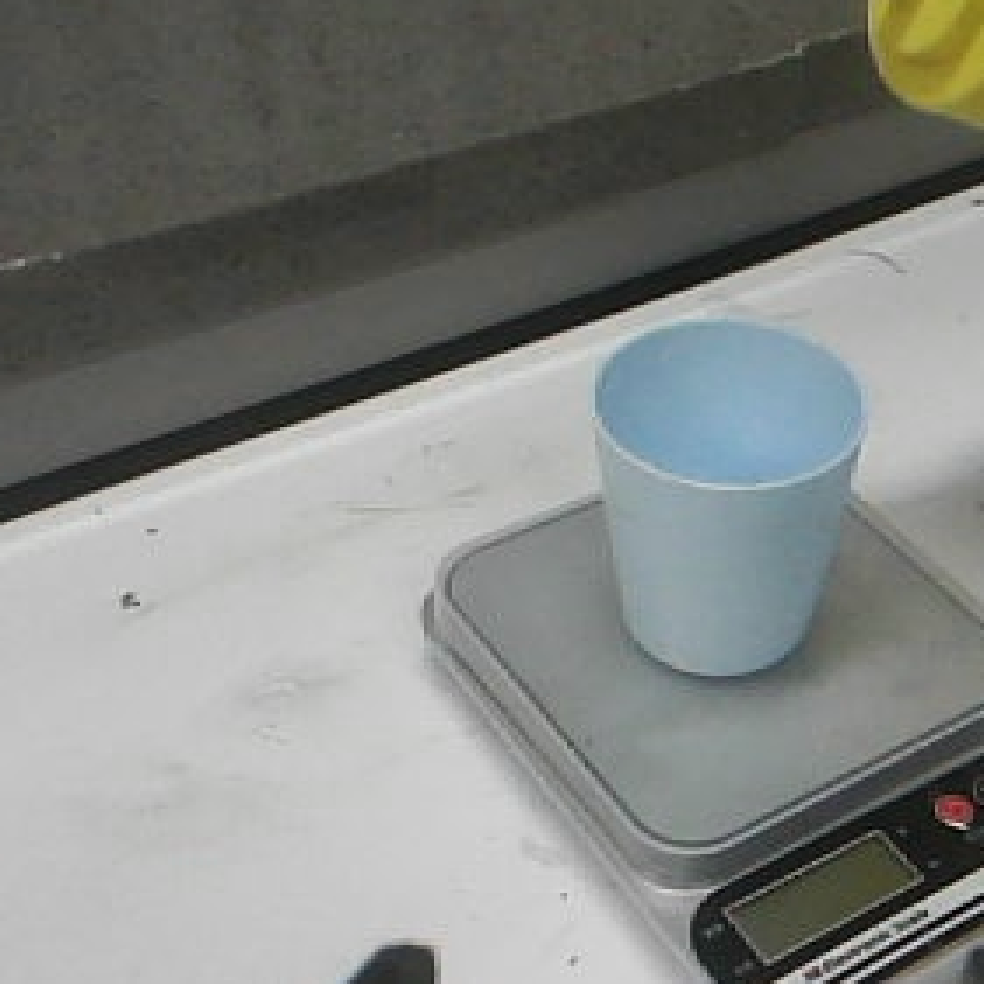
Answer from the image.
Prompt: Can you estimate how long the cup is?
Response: The object referred to as the cup is roughly 10.0 cm long.

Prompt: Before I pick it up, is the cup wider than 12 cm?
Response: no

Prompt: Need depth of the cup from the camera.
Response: The photo places the cup at a depth of 49.9 cm.

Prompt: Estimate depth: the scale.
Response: From the viewpoint of this photo, the scale is 48.6 cm away.

